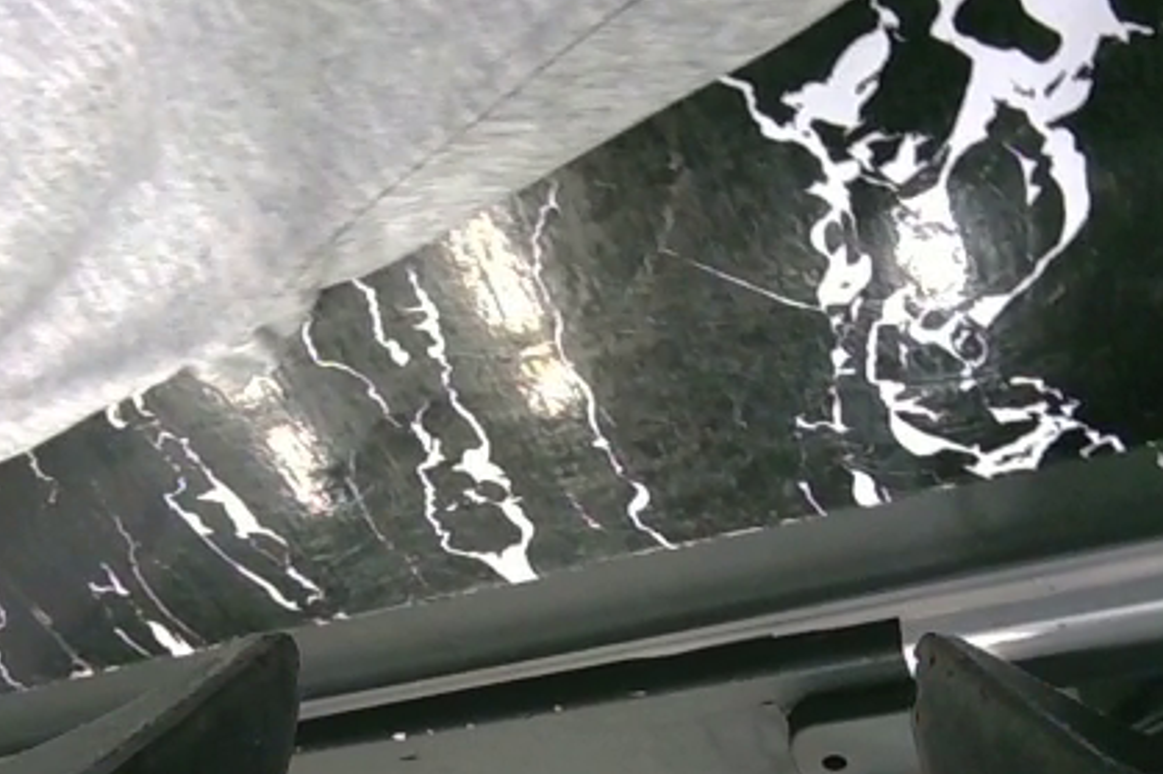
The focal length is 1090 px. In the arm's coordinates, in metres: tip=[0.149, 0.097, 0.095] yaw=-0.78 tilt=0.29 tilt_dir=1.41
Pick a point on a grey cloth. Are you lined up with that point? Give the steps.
Grey cloth: pixel (65, 109)
Going straight down, the gripper lands at: (676, 359)
Gap right in the image ≈ -0.115 m
Gap up in the image ≈ 0.048 m
Image right, in the arm's axes = (cos(yaw), sin(yaw)) = (cos(-0.78), sin(-0.78)) = (0.711, -0.703)
Image up, in the arm's axes = (-sin(yaw), cos(yaw)) = (0.703, 0.711)
Move = gap right × image right + gap up × image up = -0.115 × (0.711, -0.703) + 0.048 × (0.703, 0.711) = (-0.048, 0.115) m
New position = tip + move = (0.149, 0.097) + (-0.048, 0.115) = (0.101, 0.212) m
Distance to move = √((-0.048)² + 0.115²) = 0.125 m
Lined up (within 0.02 m)? 0.125 ≥ 0.02, so no
